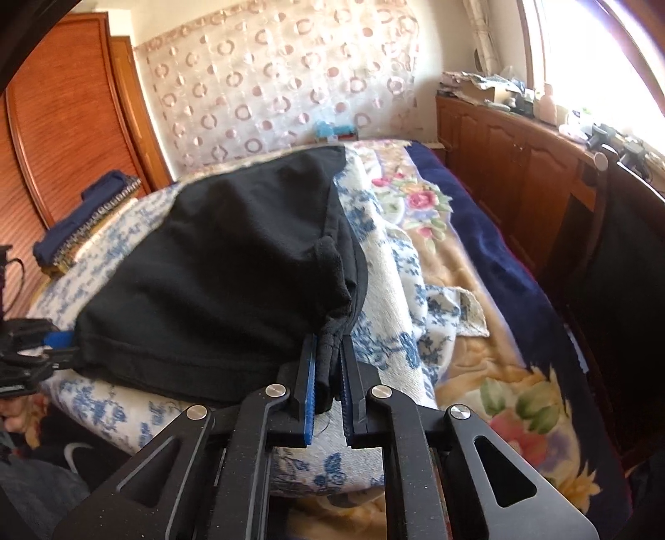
Query: Which would the camera see as farther away: the surface at <391, 352> or the surface at <351, 483>?
Result: the surface at <391, 352>
Query: Distance between the surface at <370, 278> and the surface at <351, 483> please
Use cm.
Result: 12.0 centimeters
Query: Camera-to-surface at <168, 158> range, in cm?
Result: 188.6 centimeters
Query: The surface at <257, 237> is how far from the camera, in cm?
Result: 15.8 centimeters
Query: Can you tell how far the surface at <370, 278> is from the camera, in cm?
Result: 16.3 centimeters
Query: I need the actual distance from the surface at <257, 237> to the surface at <481, 101>, not the on-screen one. Use cm.
Result: 161.8 centimeters
Query: Distance of the surface at <478, 412> from the lens, in cm?
Result: 28.2 centimeters
Query: dist the surface at <391, 352> to the surface at <168, 158>, in cm?
Result: 258.0 centimeters
